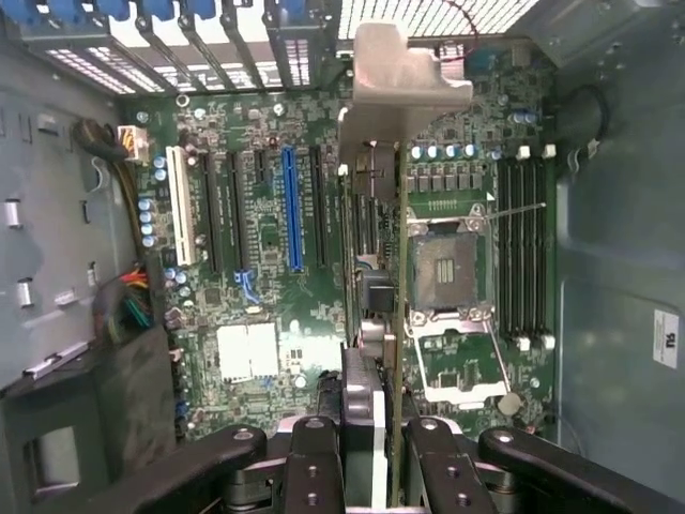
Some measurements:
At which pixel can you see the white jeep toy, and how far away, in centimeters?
Not found.
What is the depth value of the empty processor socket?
33.2 cm.
